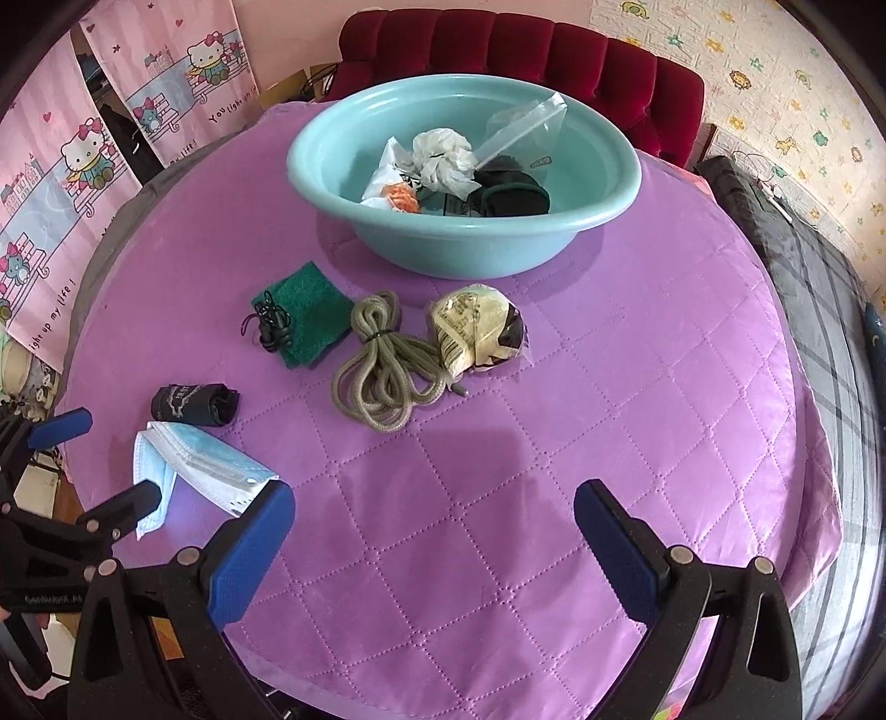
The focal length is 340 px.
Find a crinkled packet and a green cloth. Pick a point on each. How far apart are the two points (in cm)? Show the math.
Crinkled packet: at (478, 329), depth ≈ 19.4 cm
Green cloth: at (310, 315), depth ≈ 24.1 cm
Offset across the image ≈ 12.1 cm
Depth offset = 24.1 − 19.4 = 4.7 cm
Total distance = √(offset across the image² + depth offset²) = √(12.1² + 4.7²) = 13.0 cm
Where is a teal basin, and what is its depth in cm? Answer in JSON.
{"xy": [331, 165], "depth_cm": 23.6}
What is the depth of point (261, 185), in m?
0.317
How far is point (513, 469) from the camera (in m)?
0.198
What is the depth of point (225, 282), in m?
0.266
